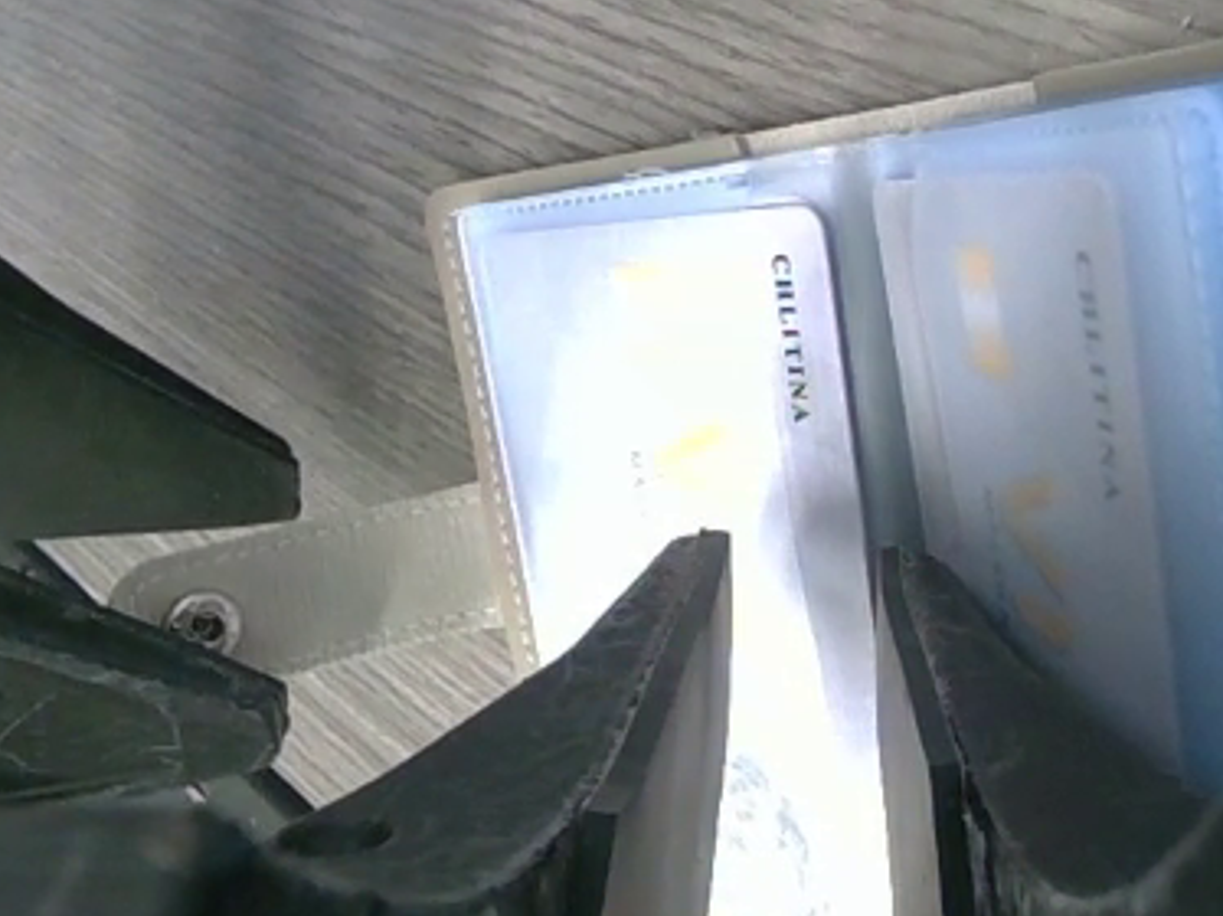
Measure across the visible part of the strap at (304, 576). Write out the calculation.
Actual size ≈ 1.9 cm
Edge pixels: (293, 529), (324, 662)
Apparent size = √((324 - 293)² + (662 - 529)²) = 137 px
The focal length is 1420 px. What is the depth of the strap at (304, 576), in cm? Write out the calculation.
Depth = focal length × actual size / apparent size = 1420 × 1.9 / 137 = 19.7 cm
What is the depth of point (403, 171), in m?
0.20
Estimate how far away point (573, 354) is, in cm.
17.0
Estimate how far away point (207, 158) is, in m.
0.23
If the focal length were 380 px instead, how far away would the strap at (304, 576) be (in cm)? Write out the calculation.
Depth = focal length × actual size / apparent size = 380 × 1.9 / 137 = 5.3 cm
